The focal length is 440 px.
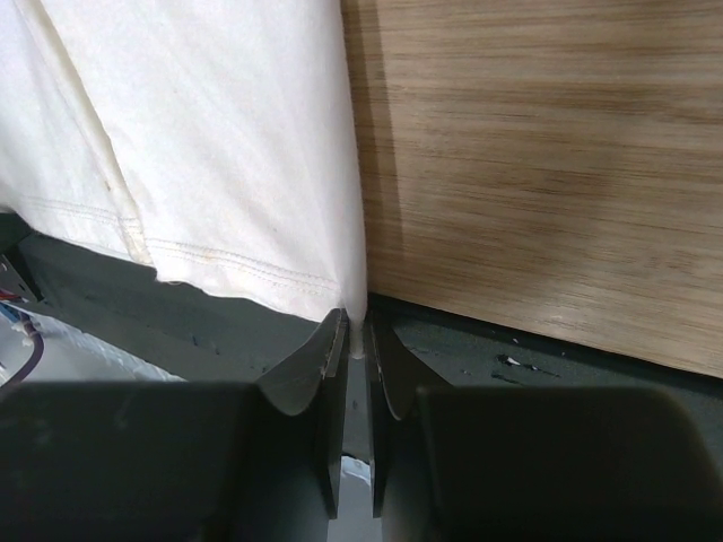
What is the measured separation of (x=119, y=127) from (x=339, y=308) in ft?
0.342

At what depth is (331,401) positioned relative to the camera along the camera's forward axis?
0.315 feet

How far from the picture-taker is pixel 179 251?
0.593ft

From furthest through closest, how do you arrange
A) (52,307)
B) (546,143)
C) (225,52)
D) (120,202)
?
(52,307) → (120,202) → (225,52) → (546,143)

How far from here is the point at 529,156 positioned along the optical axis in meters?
0.095

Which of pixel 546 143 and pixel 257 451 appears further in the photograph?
pixel 546 143

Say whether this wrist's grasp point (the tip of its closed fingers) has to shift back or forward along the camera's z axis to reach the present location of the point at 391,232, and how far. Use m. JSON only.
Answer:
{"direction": "back", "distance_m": 0.023}

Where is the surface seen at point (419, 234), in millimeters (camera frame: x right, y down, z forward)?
(16, -10, 122)

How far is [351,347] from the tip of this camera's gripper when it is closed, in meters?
0.009

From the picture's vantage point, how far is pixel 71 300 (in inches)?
11.49

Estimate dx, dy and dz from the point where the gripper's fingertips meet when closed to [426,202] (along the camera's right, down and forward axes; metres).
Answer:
(0.019, -0.036, -0.035)

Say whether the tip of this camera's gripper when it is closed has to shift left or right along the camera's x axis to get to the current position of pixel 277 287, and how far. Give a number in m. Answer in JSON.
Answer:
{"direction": "left", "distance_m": 0.029}

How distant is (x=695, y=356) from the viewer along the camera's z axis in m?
0.103

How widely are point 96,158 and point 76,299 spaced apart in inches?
5.84

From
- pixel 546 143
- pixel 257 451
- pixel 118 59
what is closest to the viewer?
pixel 257 451

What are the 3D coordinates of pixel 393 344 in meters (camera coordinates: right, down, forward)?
(0.008, 0.019, 0.111)

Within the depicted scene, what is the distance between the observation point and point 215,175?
148 millimetres

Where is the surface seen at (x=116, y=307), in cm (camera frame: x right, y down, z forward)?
(-14.6, 2.2, 26.1)

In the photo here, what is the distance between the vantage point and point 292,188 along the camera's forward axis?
0.436 feet

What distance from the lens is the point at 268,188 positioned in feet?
0.453

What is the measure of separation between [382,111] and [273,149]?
38 mm

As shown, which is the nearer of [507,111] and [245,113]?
[507,111]

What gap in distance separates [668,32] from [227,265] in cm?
14.8

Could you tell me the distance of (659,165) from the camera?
8.4cm

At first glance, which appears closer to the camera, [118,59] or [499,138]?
[499,138]

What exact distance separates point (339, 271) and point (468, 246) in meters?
0.042

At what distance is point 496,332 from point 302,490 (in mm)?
82
